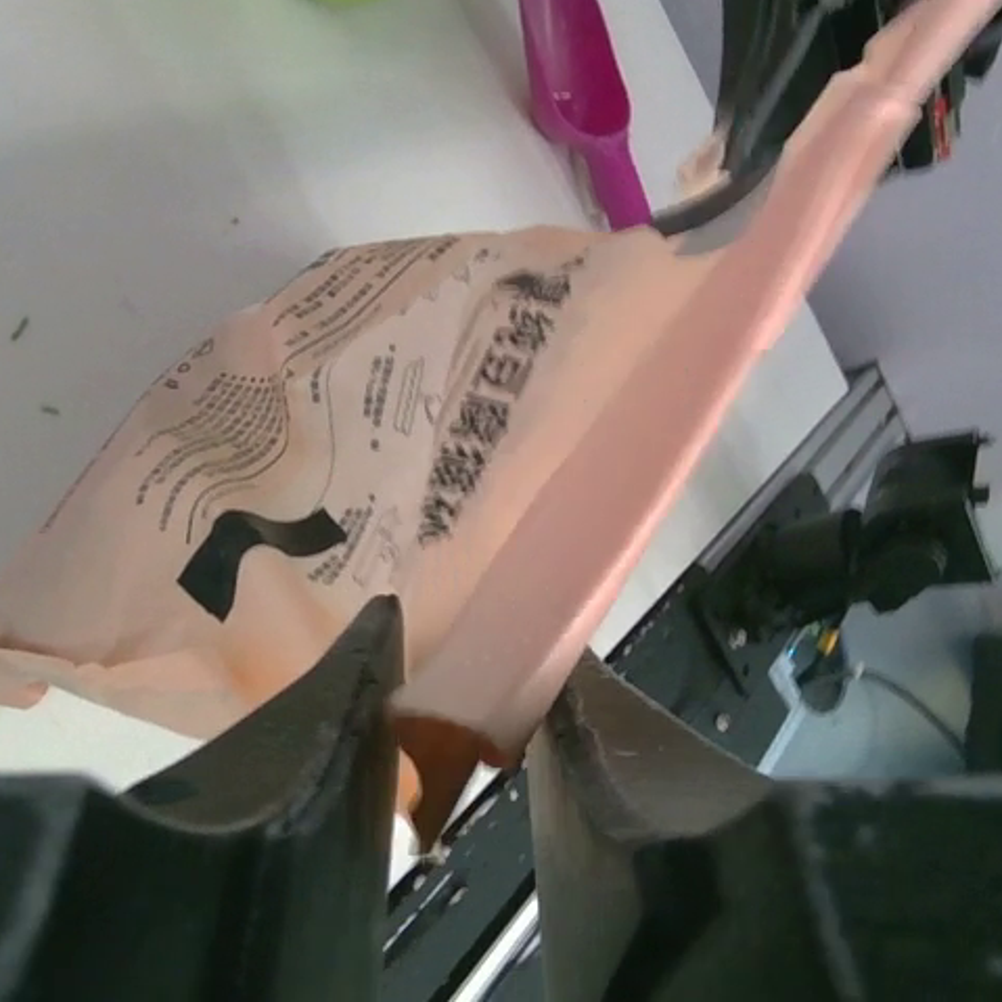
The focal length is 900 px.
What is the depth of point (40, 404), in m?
0.33
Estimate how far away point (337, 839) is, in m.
0.08
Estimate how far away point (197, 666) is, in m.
0.23
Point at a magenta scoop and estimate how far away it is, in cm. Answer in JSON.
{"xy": [580, 103], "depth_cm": 55.9}
